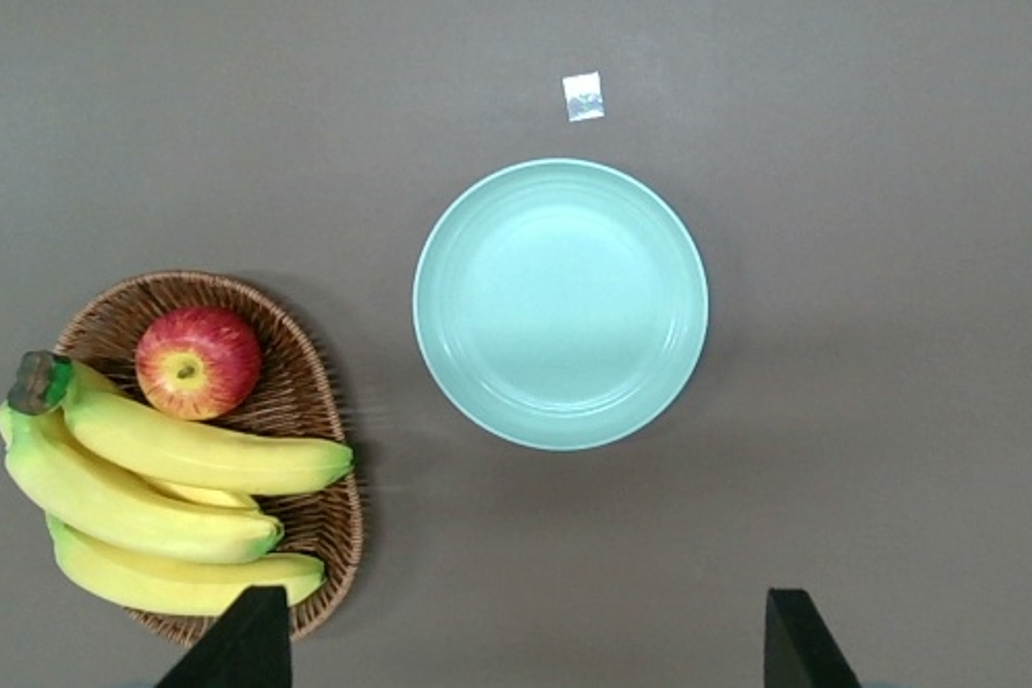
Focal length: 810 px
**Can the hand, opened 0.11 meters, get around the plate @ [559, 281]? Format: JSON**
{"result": false}

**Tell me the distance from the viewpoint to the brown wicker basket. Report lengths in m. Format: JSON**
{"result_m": 0.576}

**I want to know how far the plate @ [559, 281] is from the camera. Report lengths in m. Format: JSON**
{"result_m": 0.558}

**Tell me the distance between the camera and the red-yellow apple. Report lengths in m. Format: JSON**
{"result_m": 0.511}

